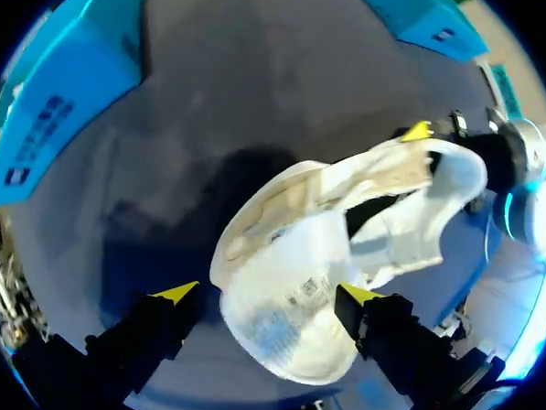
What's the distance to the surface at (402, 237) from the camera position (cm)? 15 cm.
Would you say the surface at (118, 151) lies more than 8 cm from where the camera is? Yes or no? Yes.
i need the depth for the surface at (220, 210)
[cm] 19 cm.
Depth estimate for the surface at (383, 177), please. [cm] 12 cm.
